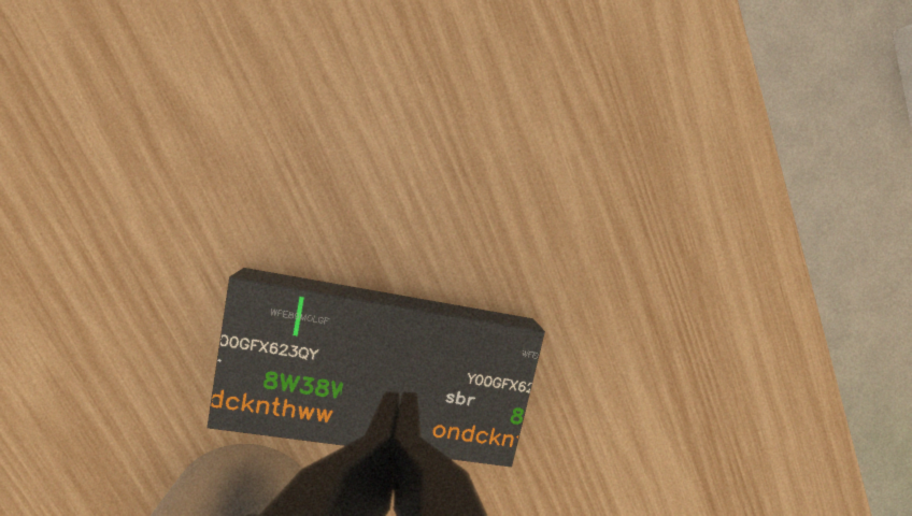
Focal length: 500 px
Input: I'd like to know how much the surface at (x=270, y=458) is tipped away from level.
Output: 89°
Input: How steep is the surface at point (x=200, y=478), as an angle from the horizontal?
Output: 89°
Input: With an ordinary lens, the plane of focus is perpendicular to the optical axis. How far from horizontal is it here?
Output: 12°
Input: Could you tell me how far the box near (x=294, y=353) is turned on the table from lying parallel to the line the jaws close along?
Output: 10°
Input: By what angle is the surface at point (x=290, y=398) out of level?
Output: 0°
